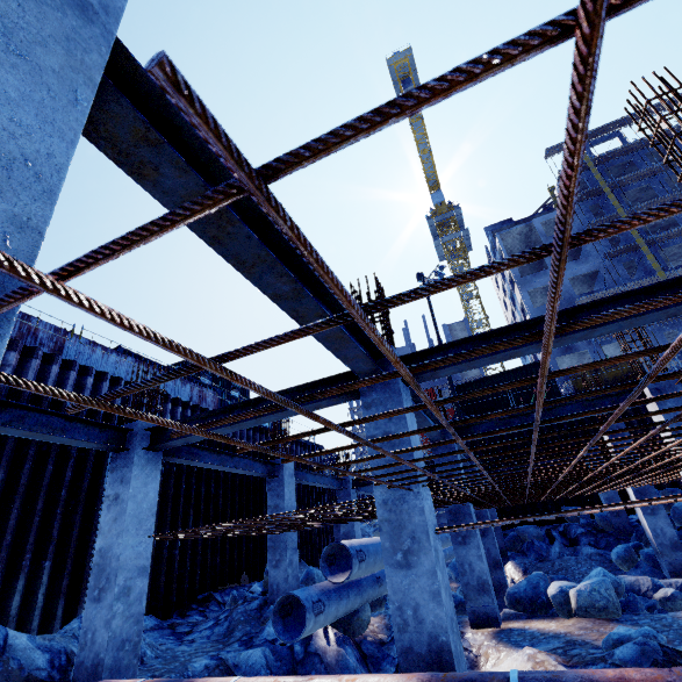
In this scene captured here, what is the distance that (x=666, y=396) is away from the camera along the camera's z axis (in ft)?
6.89

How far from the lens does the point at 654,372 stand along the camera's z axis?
1533 mm

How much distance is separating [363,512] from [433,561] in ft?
11.3

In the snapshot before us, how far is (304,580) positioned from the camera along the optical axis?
39.7ft

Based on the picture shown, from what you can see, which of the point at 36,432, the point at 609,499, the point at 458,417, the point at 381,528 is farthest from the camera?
the point at 458,417

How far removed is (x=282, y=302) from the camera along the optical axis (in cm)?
339

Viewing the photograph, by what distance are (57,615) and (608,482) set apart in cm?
1314

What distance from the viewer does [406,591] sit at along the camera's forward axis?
4.14m

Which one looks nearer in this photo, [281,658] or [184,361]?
[281,658]

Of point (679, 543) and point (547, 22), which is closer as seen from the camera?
point (547, 22)

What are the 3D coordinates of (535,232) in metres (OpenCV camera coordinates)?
(23.18, -12.87, 44.02)

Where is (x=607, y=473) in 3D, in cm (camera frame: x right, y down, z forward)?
(442, 220, 602)

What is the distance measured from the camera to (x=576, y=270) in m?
38.0

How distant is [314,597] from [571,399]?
6330 millimetres

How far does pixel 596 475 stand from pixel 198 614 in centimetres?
1195

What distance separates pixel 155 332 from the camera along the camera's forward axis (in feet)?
2.93

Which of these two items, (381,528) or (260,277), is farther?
(381,528)

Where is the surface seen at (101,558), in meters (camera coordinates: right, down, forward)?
(-3.90, 3.55, 6.11)

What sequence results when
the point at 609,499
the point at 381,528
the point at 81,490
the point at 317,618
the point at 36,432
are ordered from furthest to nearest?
the point at 609,499 → the point at 81,490 → the point at 317,618 → the point at 36,432 → the point at 381,528

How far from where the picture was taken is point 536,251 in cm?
83

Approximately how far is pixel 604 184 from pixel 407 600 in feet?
154

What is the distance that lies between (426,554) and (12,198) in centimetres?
465

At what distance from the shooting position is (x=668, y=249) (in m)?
36.3
